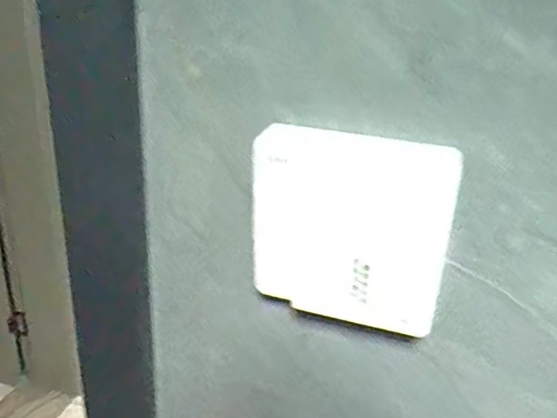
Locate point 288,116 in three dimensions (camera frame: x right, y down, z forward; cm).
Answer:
(0.5, -4.2, 25.9)

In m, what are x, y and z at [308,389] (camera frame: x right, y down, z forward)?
(0.017, 0.103, 0.320)

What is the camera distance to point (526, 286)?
9.80 inches

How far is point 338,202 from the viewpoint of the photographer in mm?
246

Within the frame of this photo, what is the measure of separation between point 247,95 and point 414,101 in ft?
0.252

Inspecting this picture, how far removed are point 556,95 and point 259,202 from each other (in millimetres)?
128

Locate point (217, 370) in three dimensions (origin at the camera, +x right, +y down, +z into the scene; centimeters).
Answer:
(-3.7, 9.7, 33.9)

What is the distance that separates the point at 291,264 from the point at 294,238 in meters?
0.014

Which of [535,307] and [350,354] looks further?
[350,354]

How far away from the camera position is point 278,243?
0.860 feet

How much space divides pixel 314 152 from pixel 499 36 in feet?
0.285

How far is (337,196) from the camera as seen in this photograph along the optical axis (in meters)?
0.246

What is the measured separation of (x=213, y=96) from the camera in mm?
266

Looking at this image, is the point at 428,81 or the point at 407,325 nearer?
the point at 428,81

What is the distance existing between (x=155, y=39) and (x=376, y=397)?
0.215 m

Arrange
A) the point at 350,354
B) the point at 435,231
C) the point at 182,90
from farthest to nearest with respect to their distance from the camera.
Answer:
1. the point at 350,354
2. the point at 182,90
3. the point at 435,231

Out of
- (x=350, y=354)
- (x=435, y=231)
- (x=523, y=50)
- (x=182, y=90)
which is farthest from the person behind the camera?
(x=350, y=354)

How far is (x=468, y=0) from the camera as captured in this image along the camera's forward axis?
21.6cm

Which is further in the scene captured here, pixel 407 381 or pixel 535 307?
pixel 407 381

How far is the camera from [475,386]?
0.278m

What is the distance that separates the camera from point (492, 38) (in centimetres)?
21.7

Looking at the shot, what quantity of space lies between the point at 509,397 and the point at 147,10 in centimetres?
25.0

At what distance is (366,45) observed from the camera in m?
0.235
